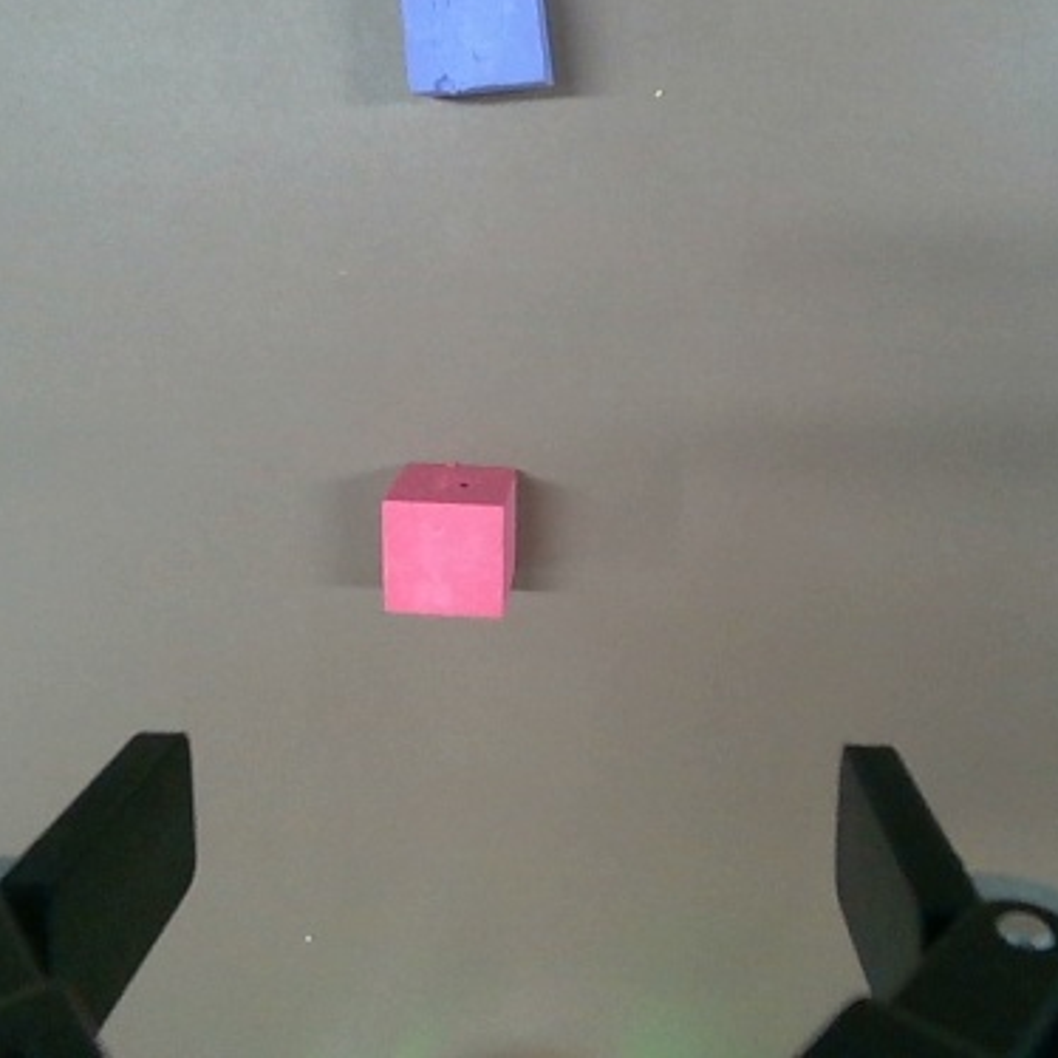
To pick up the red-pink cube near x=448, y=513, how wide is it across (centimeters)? 6.5
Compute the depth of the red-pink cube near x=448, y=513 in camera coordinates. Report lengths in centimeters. 53.2
